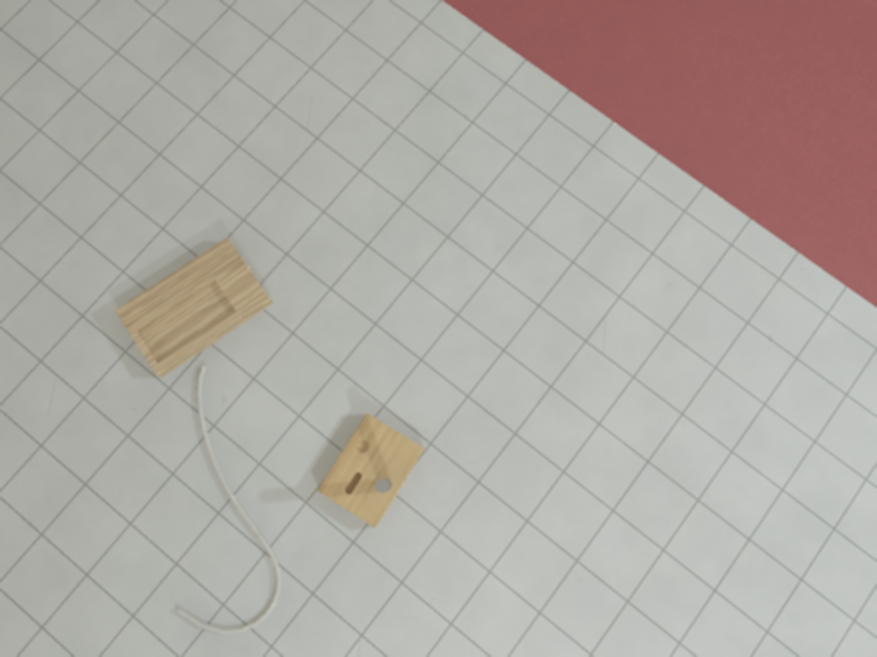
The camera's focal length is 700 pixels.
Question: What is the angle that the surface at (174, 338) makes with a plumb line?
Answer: 90°

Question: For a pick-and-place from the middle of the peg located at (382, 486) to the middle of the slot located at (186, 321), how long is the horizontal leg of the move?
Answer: 0.206 meters

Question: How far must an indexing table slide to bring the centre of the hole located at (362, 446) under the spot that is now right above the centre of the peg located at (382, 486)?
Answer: 0.034 meters

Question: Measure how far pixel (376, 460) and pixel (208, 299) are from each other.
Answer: 0.190 meters

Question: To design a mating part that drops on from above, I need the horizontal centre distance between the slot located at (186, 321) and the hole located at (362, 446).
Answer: 0.174 meters

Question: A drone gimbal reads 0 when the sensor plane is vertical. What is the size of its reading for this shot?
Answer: 78°

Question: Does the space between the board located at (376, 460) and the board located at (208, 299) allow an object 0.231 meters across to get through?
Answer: No

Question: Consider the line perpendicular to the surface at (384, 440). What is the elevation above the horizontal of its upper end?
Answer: 90°

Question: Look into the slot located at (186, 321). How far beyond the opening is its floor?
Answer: 0.005 meters

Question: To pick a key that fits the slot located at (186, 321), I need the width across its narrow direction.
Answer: 0.032 meters

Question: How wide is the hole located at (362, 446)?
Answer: 0.010 meters

